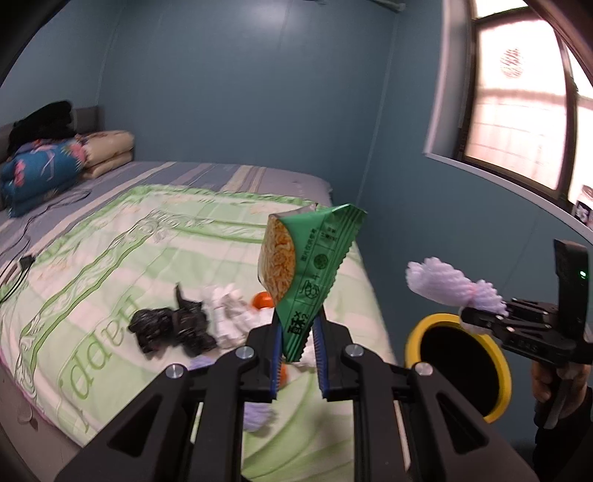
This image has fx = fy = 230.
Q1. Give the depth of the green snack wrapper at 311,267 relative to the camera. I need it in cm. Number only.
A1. 9.3

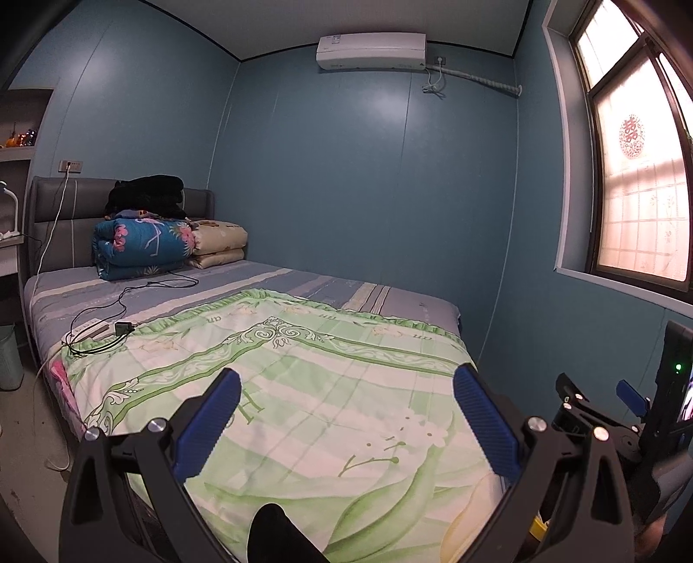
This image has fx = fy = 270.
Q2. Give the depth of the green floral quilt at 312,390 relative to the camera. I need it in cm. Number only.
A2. 54.3

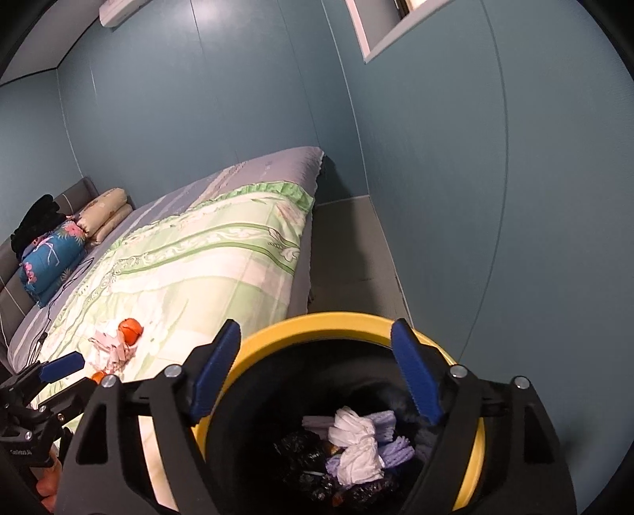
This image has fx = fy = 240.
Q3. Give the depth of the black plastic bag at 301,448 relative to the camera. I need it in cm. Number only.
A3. 27.4

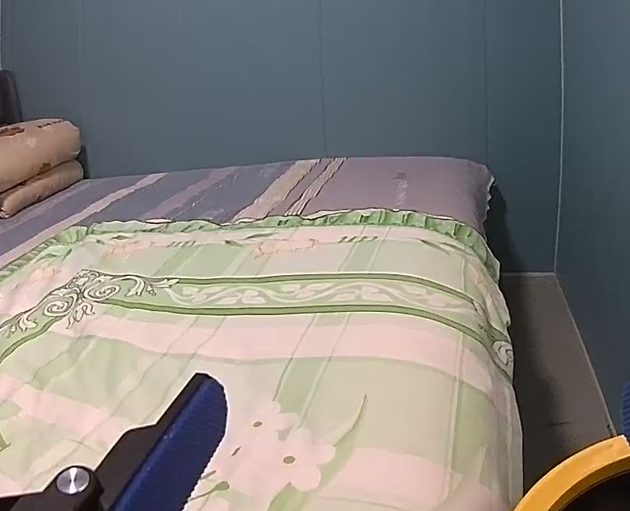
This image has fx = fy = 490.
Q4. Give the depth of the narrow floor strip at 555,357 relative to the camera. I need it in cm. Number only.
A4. 124.6

